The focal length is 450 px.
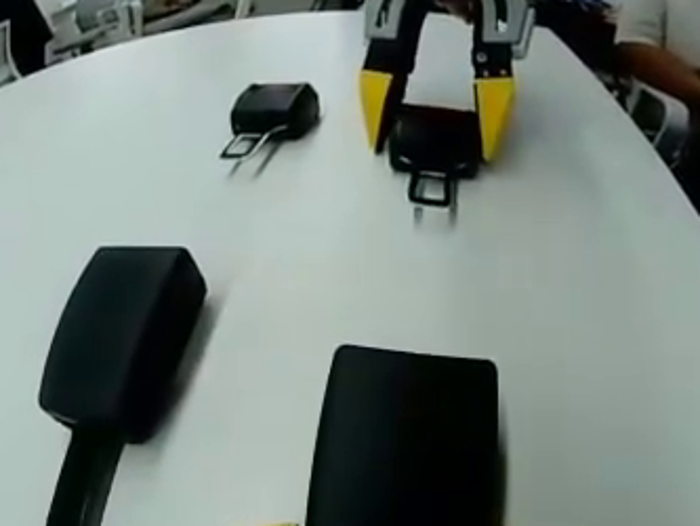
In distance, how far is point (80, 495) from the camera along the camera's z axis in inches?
4.55

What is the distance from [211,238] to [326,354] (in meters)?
0.091

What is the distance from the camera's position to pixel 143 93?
38.8 cm

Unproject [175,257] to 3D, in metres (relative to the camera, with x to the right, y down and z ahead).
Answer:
(-0.066, -0.003, 0.161)

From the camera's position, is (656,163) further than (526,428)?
Yes

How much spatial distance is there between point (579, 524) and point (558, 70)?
418mm

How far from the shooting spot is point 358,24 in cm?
51.5

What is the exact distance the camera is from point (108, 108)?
37.6cm

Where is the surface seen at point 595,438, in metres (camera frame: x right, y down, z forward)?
(0.082, 0.057, 0.125)

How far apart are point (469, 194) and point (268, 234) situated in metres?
0.104

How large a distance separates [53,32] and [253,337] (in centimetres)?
394.6

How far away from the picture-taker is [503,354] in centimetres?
15.3

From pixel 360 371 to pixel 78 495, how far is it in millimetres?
106

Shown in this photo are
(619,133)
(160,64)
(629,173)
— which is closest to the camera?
(629,173)

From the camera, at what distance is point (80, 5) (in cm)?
253.6

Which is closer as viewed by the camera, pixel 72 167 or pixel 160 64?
pixel 72 167

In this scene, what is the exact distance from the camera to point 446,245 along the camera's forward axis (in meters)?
0.197

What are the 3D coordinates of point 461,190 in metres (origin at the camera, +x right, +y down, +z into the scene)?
(0.058, -0.039, 0.228)

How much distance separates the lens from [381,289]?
17.9 centimetres

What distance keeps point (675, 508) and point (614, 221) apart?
15.2 centimetres

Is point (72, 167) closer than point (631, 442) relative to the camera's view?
No

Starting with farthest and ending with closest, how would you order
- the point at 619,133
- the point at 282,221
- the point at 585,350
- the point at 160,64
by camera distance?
1. the point at 160,64
2. the point at 619,133
3. the point at 282,221
4. the point at 585,350

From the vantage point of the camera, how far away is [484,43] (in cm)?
22.2
